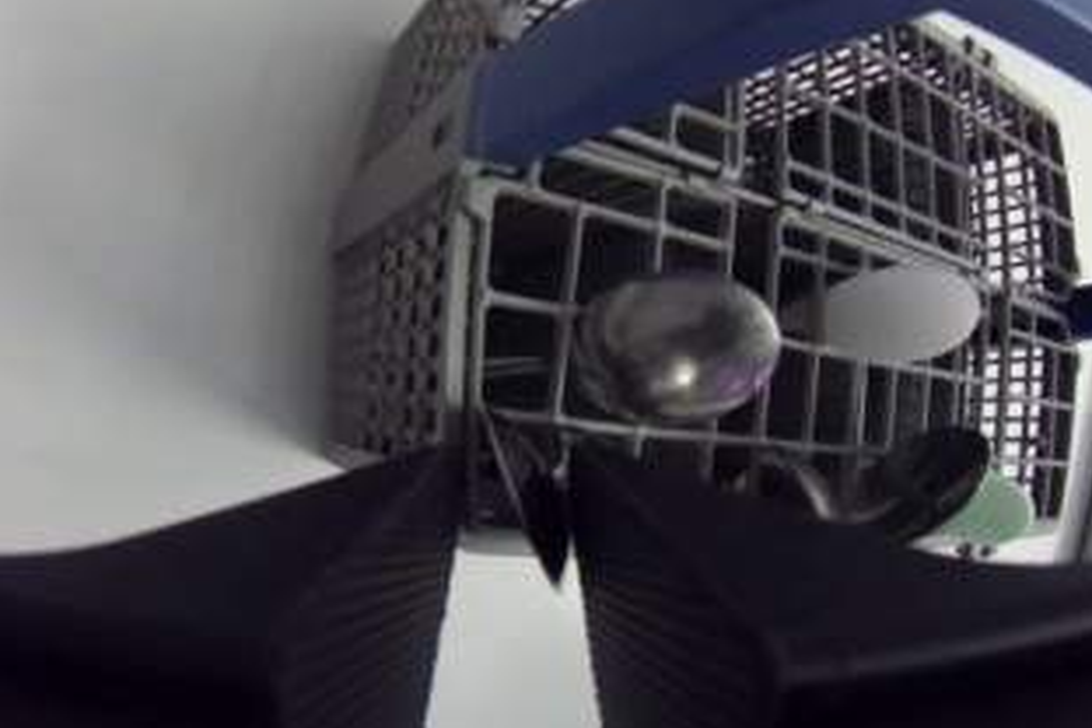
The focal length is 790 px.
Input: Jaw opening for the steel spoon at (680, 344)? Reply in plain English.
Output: About 3.3 cm, judging by the image.
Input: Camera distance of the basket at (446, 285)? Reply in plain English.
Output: Maybe 12.9 cm.
